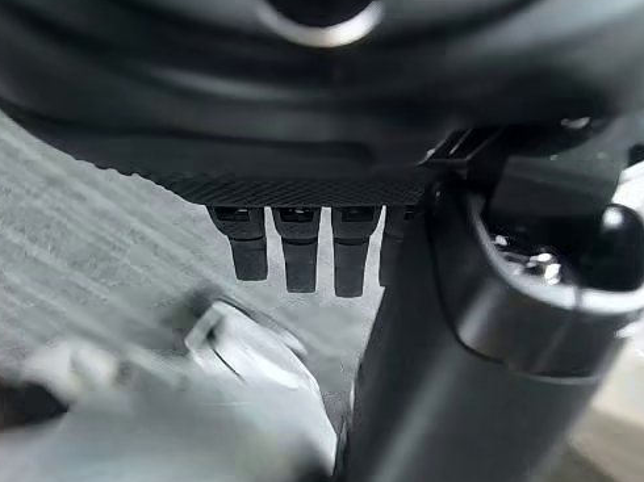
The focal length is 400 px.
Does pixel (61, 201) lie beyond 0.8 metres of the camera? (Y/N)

N

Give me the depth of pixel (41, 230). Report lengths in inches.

21.8 inches

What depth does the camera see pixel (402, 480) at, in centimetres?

7.2 centimetres

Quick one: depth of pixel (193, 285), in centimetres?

58.9 centimetres

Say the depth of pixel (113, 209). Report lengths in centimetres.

56.7 centimetres

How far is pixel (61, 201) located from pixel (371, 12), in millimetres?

624 millimetres

